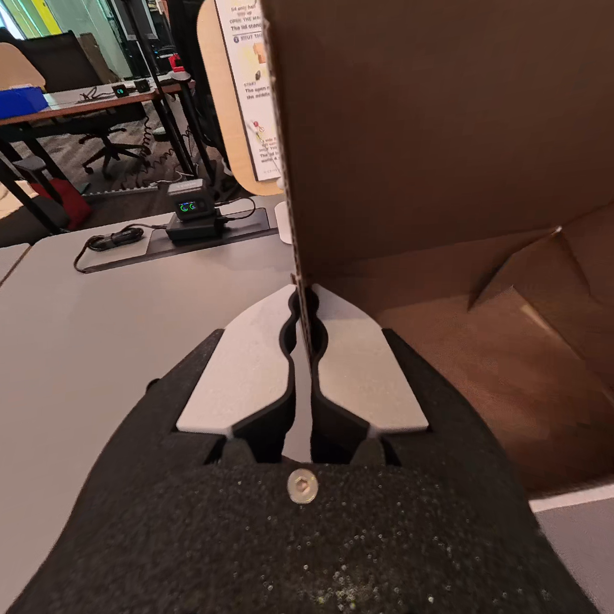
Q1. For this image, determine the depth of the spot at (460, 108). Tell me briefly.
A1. Approximately 11.5 centimeters.

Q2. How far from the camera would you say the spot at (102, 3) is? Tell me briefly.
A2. Somewhere near 390.4 centimeters.

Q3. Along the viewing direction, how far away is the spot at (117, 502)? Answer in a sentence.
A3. I'd estimate 5.0 centimeters.

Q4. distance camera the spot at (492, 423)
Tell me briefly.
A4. Close to 26.4 centimeters.

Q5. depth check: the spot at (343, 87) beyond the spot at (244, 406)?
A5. Yes

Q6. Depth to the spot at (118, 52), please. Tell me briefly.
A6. Close to 405.5 centimeters.

